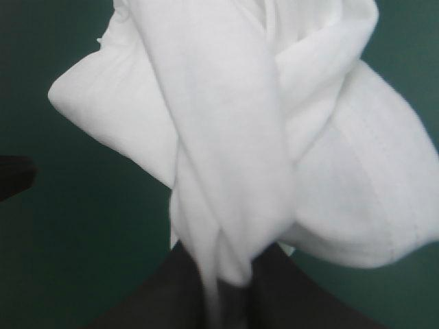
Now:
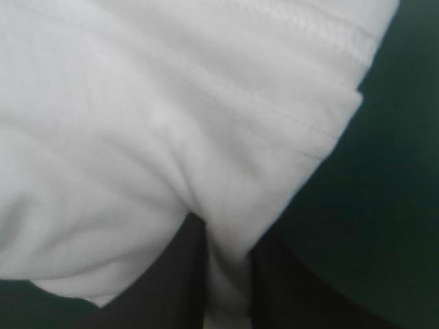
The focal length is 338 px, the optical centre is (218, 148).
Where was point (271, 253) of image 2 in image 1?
on the gripper
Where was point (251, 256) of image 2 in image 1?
on the gripper
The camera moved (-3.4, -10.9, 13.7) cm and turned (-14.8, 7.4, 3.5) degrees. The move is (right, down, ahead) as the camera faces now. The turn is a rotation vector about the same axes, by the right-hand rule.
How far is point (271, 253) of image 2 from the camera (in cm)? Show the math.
Same point in image 1: it moves with the camera, so can't triangulate
Estimated depth ≈ 8.9 cm
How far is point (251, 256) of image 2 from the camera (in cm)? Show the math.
Same point in image 1: it moves with the camera, so can't triangulate
Estimated depth ≈ 9.6 cm
